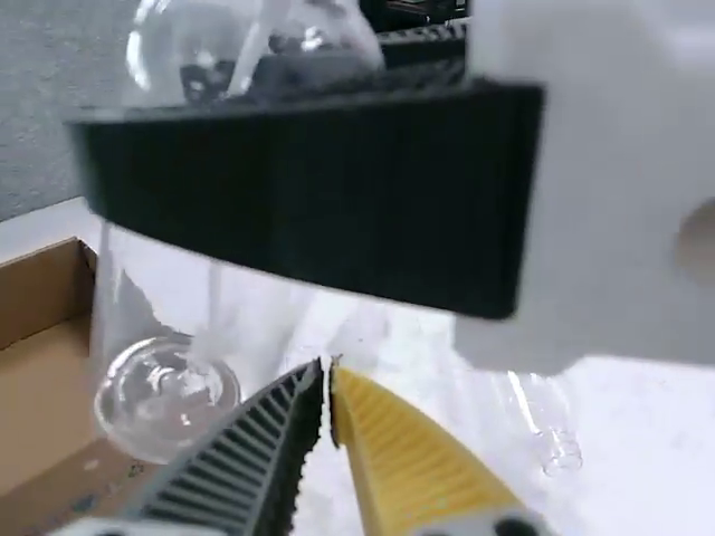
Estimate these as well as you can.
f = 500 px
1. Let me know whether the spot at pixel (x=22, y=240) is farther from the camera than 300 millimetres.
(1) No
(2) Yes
(2) Yes
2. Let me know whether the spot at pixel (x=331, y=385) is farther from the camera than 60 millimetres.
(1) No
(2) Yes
(2) Yes
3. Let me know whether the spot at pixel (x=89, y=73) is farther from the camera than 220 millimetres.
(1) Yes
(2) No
(1) Yes
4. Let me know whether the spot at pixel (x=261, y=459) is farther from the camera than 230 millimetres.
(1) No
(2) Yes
(1) No
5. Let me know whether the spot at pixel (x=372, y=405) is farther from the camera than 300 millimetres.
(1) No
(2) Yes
(1) No
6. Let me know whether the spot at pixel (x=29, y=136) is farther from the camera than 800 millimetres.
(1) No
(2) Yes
(1) No
